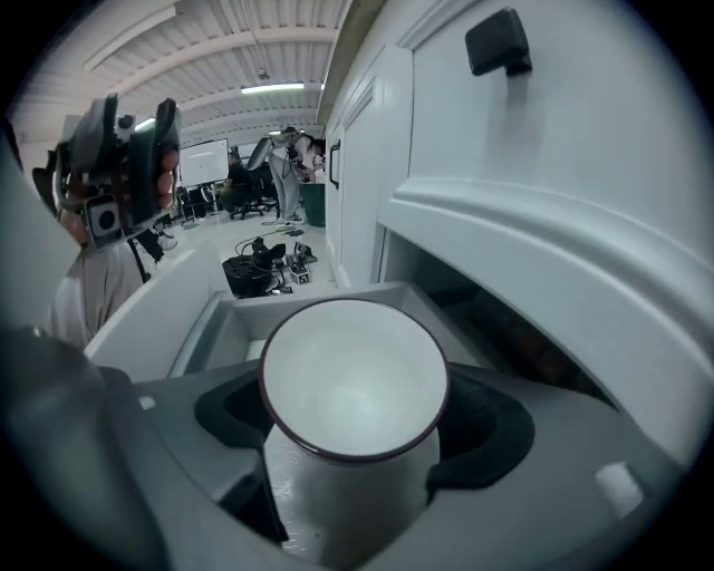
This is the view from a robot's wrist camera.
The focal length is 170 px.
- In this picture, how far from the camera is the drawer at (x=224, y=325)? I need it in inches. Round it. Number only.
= 5
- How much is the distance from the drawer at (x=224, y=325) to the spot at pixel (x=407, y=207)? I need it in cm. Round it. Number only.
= 20
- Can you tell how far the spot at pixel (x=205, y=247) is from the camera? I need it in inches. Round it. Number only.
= 5
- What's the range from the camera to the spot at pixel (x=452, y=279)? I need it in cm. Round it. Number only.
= 26
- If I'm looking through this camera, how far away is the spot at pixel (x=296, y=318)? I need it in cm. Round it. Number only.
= 8
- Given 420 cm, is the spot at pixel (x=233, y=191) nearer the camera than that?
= yes
